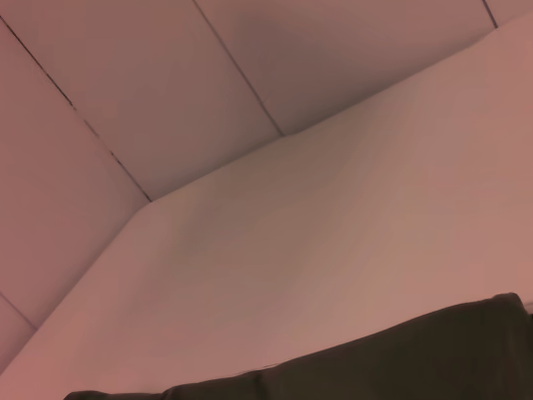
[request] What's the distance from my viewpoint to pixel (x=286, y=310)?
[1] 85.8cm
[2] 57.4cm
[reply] 2
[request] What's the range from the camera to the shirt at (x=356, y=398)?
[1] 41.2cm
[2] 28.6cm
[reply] 1
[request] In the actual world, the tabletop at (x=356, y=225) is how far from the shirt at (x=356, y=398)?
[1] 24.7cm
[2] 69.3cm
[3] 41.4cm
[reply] 1
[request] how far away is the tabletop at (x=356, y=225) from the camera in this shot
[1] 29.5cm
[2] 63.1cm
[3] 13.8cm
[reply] 2
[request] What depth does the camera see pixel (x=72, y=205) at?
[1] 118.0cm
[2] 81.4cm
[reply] 1
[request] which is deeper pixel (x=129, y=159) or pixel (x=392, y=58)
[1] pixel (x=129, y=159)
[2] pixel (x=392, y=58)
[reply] 1
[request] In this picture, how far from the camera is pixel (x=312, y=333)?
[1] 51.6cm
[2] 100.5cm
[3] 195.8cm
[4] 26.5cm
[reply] 1
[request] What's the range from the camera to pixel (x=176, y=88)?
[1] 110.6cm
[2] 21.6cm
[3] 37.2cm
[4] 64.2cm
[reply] 1
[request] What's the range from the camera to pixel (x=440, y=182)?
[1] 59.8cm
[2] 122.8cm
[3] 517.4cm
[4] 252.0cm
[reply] 1
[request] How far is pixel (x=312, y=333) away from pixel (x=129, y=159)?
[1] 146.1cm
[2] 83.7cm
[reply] 2
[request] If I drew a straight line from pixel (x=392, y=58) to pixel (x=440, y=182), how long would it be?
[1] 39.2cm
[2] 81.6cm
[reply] 1
